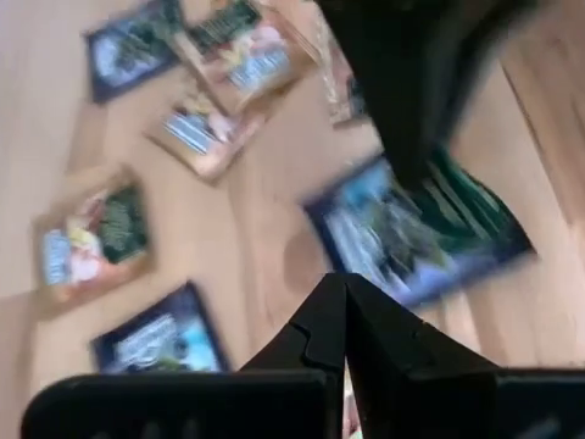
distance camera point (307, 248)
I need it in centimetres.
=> 18.3 cm
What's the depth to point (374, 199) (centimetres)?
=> 17.8 cm
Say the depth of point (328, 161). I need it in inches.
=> 7.6 in
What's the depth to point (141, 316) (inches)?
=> 7.7 in
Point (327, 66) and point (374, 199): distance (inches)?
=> 3.2 in
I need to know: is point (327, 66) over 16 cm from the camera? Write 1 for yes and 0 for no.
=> 1
